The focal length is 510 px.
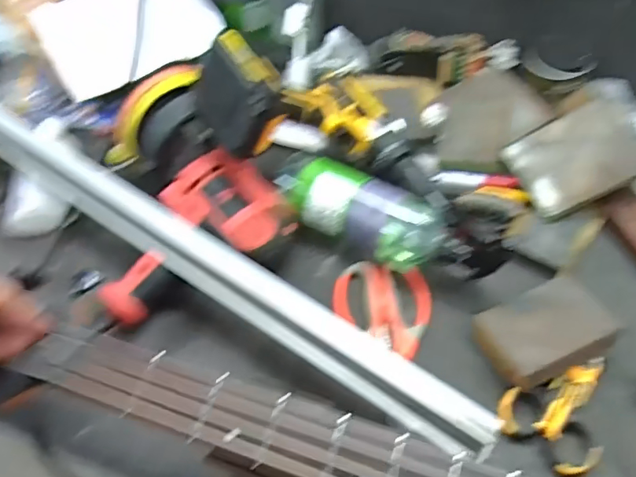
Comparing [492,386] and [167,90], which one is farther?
[167,90]

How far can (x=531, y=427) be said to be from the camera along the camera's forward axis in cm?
39.9

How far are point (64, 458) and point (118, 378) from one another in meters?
0.151

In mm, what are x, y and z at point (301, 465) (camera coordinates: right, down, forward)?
(-9, 137, 316)

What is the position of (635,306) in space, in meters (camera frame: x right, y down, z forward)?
(0.297, 0.064, 0.453)

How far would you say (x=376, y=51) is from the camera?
0.684m

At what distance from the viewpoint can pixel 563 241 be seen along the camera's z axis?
489 millimetres

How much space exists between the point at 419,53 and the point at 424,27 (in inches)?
1.70

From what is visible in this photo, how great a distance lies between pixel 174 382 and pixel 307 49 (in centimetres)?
45.2

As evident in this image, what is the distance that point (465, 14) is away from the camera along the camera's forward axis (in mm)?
624

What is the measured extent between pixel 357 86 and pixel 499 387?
1.148 ft

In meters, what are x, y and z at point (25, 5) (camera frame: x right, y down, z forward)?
(-0.362, -0.292, 0.649)

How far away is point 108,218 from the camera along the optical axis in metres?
0.511

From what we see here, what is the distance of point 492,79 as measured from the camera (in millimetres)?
604

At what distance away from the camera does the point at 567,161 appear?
496mm

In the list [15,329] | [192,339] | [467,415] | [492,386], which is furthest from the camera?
[192,339]

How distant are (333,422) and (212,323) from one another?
0.634ft

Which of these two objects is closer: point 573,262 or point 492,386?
point 492,386

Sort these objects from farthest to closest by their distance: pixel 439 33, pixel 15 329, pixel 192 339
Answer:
1. pixel 439 33
2. pixel 192 339
3. pixel 15 329

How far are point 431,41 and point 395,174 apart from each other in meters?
0.232

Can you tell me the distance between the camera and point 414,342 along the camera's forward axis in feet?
1.471

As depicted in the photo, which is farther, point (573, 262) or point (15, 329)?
point (573, 262)

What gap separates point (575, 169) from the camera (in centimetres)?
49.1
